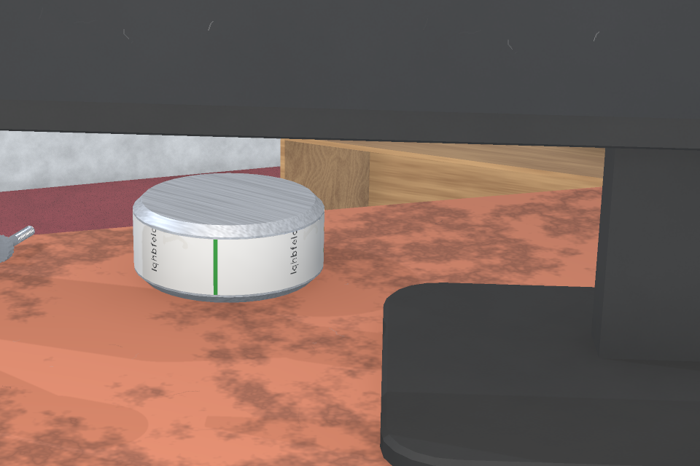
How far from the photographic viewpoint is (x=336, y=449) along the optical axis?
542 millimetres

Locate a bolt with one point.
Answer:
[12, 242]

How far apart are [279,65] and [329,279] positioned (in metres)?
0.168

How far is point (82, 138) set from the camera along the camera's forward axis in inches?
153.58

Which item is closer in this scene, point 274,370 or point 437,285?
point 274,370

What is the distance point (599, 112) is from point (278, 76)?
0.115m

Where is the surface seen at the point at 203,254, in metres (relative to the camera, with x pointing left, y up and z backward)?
(0.062, -0.009, -0.661)

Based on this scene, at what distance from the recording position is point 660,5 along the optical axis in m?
0.544

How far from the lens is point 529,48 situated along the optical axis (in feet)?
1.804

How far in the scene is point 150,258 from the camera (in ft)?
2.218

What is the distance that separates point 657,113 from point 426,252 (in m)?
0.203

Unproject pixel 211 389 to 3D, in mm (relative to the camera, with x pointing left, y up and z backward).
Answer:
(52, -59, -587)

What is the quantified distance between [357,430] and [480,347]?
2.86 inches

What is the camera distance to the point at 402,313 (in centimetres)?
63.7

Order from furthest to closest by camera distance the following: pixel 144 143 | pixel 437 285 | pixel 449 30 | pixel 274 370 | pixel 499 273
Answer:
pixel 144 143, pixel 499 273, pixel 437 285, pixel 274 370, pixel 449 30

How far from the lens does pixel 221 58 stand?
0.554 meters

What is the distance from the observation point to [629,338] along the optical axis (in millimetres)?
595

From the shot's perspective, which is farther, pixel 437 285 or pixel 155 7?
pixel 437 285
